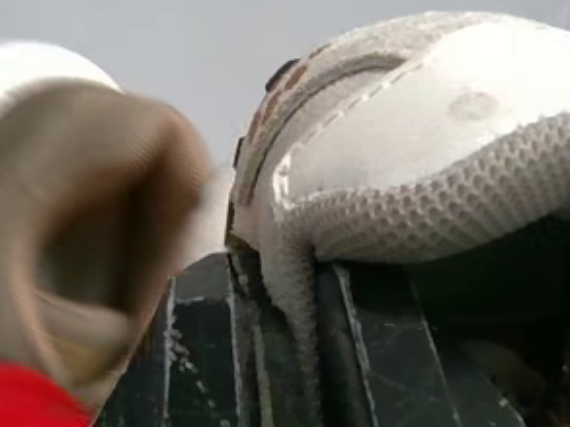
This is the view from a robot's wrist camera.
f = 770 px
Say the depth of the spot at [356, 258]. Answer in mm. Estimated at 72 millimetres.
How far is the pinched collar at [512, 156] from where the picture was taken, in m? Its depth is about 0.067 metres.
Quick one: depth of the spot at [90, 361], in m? Maybe 0.232 metres.
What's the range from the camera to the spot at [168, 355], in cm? I'd estimate 6.4 centimetres.
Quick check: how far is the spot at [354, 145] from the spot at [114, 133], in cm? The distance is about 15.1 centimetres.
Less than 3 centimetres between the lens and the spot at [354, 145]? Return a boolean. False
